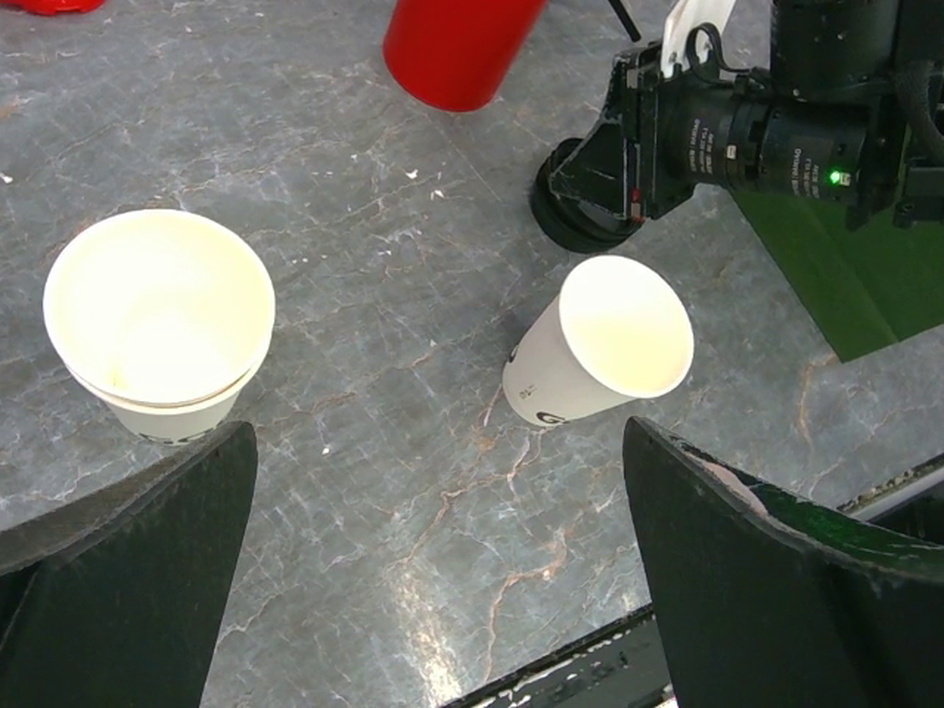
Should the hand be moved left or right to match up with the white paper cup at [602, 354]?
[A] left
[B] right
B
